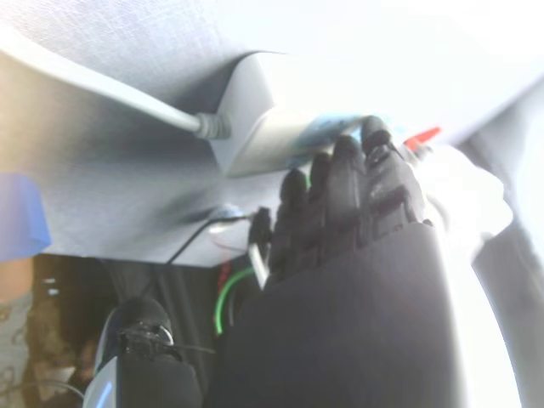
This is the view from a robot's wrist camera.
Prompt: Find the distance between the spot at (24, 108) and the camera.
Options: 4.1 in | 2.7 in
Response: 4.1 in

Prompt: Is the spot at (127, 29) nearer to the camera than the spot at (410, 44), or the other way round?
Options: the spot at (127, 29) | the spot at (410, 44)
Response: the spot at (127, 29)

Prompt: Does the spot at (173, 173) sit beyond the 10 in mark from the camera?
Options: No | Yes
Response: No

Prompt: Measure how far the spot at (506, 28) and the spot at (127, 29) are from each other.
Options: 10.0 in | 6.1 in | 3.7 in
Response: 10.0 in

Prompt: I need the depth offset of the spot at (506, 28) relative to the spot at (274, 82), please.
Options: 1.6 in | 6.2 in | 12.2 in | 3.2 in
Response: 3.2 in

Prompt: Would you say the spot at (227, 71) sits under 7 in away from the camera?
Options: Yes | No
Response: Yes

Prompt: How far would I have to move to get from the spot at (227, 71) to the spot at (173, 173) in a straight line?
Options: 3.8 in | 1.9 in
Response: 3.8 in

